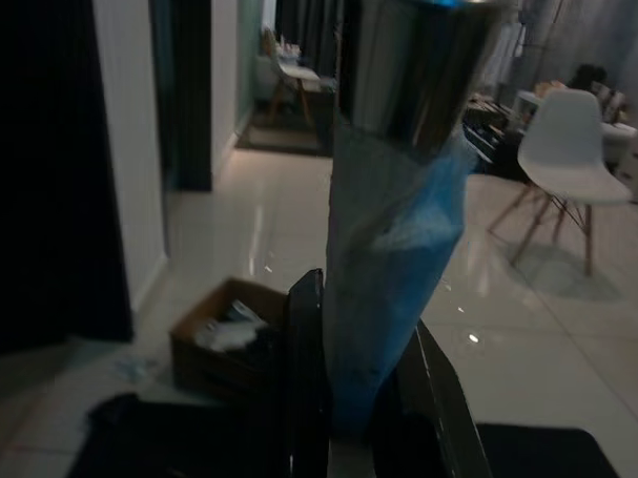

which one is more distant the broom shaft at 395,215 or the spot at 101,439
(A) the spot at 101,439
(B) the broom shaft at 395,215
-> A
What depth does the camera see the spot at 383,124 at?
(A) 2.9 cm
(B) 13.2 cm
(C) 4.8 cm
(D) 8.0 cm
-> B
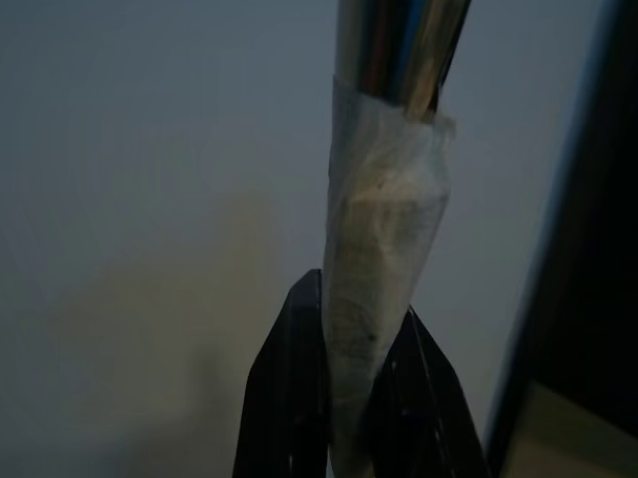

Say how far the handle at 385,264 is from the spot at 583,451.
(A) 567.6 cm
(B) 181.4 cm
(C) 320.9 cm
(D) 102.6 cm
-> D
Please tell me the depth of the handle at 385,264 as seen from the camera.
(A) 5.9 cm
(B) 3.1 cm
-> A
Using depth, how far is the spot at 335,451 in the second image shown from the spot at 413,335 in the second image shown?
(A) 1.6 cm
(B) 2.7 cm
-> B
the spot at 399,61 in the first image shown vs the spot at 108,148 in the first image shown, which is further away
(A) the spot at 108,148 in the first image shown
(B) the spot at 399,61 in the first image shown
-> A
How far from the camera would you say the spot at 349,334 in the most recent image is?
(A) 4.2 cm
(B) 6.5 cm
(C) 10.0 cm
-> B
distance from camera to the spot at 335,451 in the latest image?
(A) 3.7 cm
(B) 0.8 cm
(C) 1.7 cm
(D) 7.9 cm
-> D
